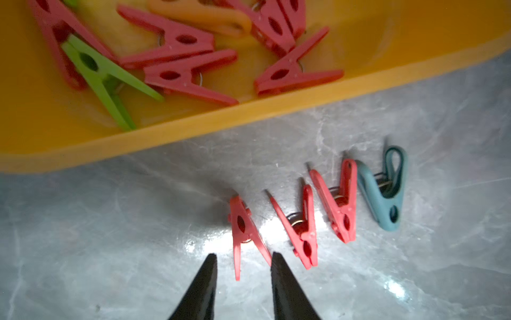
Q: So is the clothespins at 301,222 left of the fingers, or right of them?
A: Right.
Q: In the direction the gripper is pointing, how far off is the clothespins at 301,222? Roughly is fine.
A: 0.04 meters.
